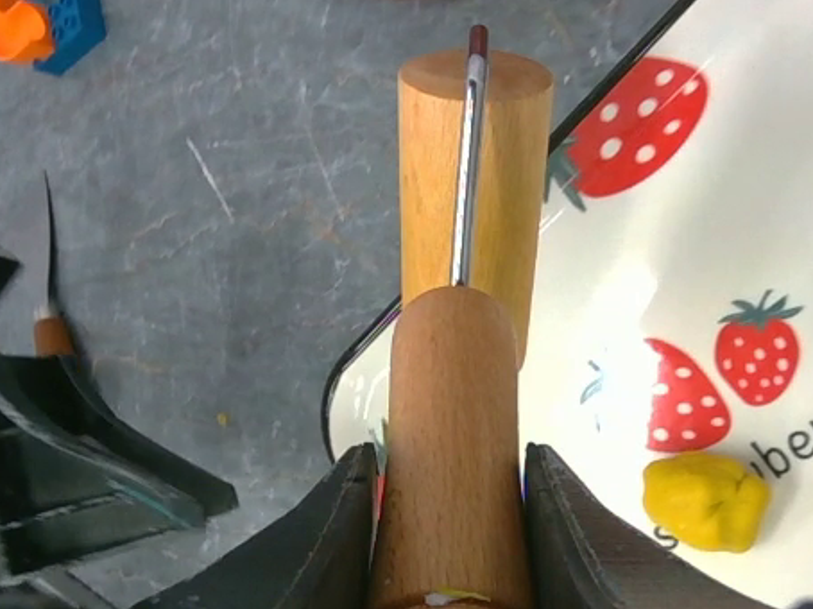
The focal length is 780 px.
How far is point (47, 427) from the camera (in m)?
0.33
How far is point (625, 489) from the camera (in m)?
0.33
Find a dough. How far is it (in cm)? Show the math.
Location: (706, 500)
Opposite edges: (644, 490), (765, 512)
Apparent size = √((765 - 644)² + (512 - 490)²) = 123 px
Actual size ≈ 4.6 cm
Depth = focal length × actual size / apparent size = 780 × 4.6 / 123 = 29.2 cm
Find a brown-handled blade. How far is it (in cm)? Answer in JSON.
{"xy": [45, 289], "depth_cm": 57.9}
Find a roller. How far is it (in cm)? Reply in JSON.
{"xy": [475, 172], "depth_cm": 17.8}
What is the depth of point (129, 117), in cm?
52.0
